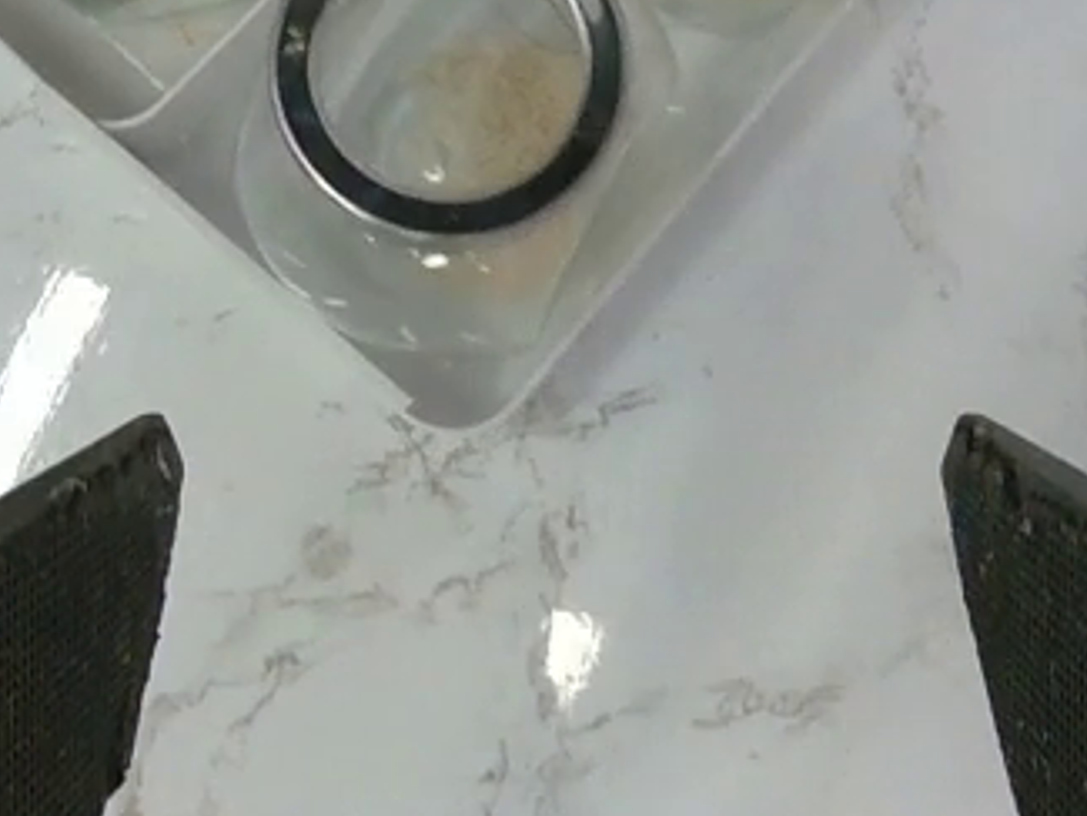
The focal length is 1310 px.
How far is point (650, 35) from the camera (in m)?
0.358
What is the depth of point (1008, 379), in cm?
35.6
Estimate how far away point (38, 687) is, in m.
0.110
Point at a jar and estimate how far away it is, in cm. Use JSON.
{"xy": [463, 95], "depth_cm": 35.0}
